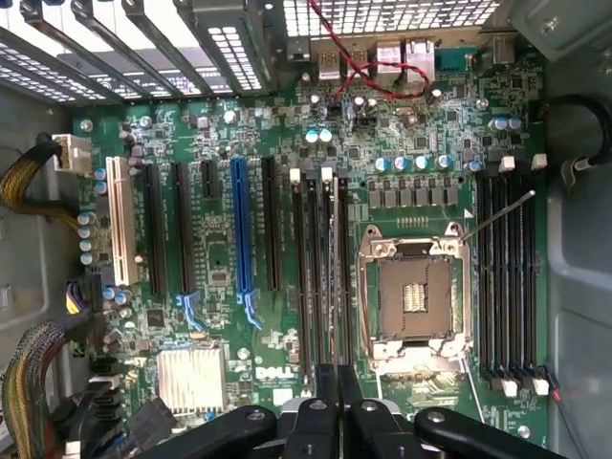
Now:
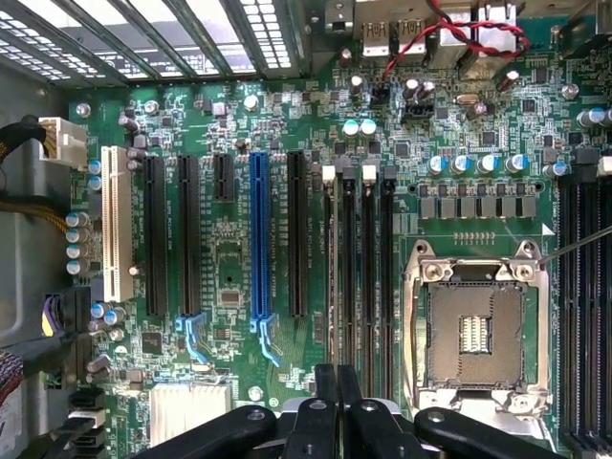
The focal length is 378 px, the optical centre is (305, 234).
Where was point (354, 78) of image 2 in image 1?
[312, 97]
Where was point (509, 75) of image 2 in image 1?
[433, 92]
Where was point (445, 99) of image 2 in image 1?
[386, 111]
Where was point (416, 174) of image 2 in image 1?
[365, 172]
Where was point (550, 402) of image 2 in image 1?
[472, 345]
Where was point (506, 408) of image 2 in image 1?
[439, 353]
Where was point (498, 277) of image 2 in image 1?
[431, 252]
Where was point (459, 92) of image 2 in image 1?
[397, 105]
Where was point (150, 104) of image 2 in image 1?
[144, 119]
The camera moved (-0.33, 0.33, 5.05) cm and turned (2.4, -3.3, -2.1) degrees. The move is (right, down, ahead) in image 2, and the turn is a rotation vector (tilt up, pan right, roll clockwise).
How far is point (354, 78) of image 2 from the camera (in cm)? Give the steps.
Match in image 1: (312, 97)
Lens distortion: small
With the camera's turn undone = (312, 97) rotated by (-2.4, 3.3, 2.1) degrees = (338, 115)
Disparity in y = 115 − 78 = 37 px
Pixels from centre = 115 − 234 = -119 px
Depth = (focal length × move down − pixels from centre × move ahead) ÷ disparity = (378 × 0.33 − (-119) × 5.05) ÷ 37 = (124.74 − (-600.95)) ÷ 37 = 725.69 ÷ 37 = 19.6 cm
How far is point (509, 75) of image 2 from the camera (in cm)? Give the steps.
Match in image 1: (433, 92)
Lens distortion: small
With the camera's turn undone = (433, 92) rotated by (-2.4, 3.3, 2.1) degrees = (461, 112)
Disparity in x = 461 − 509 = -48 px
Pixels from centre = 461 − 305 = 156 px
Depth = (focal length × move right − pixels from centre × move ahead) ÷ disparity = (378 × (-0.33) − 156 × 5.05) ÷ (-48) = (-124.74 − 787.8) ÷ (-48) = -912.54 ÷ (-48) = 19.0 cm
